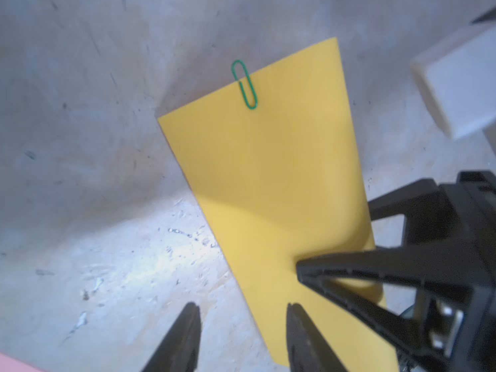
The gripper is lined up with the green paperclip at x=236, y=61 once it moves 0.0 centimetres left and 8.9 centimetres up.
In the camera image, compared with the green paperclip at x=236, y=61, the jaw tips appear lower.
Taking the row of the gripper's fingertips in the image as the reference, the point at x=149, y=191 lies above it.
